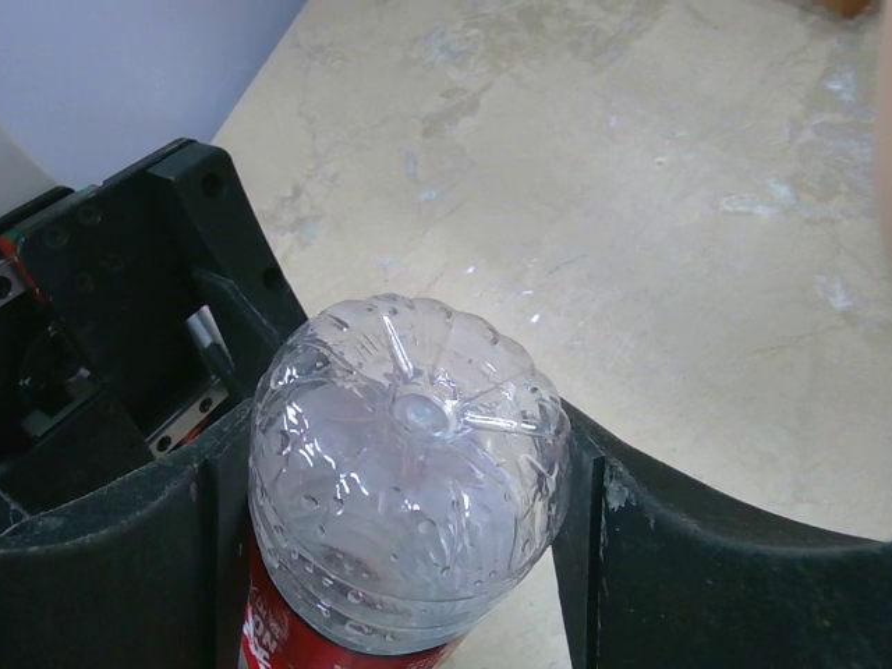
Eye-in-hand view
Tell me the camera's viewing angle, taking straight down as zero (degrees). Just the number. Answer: 33
